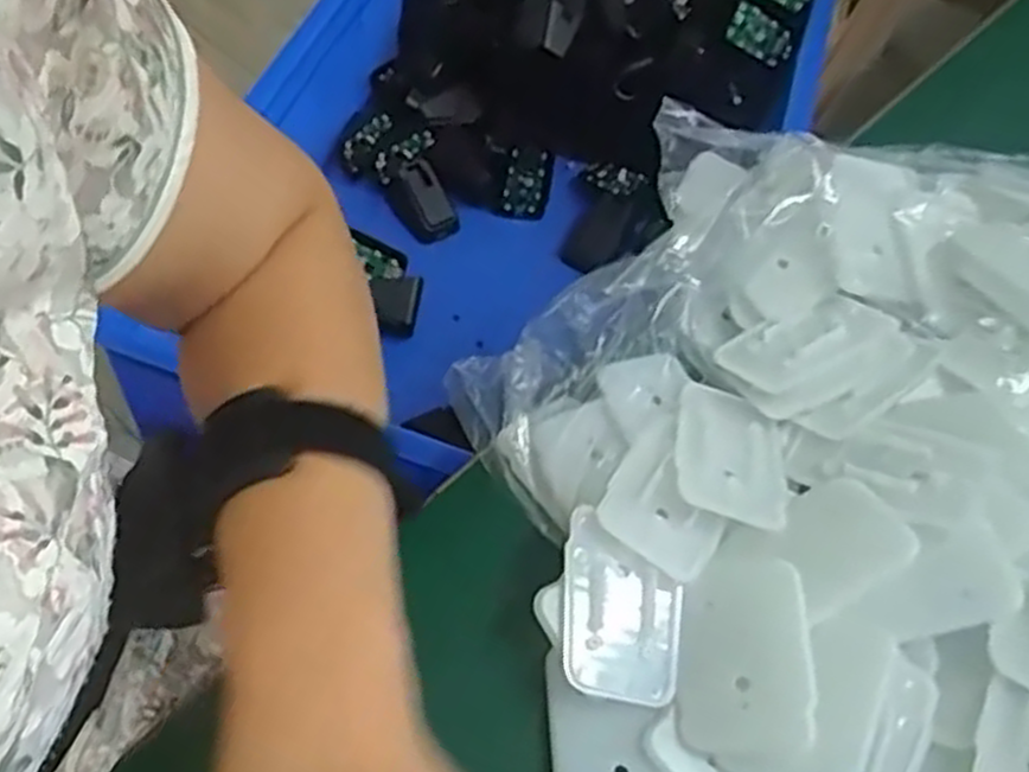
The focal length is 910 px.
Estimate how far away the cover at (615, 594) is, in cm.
33.3
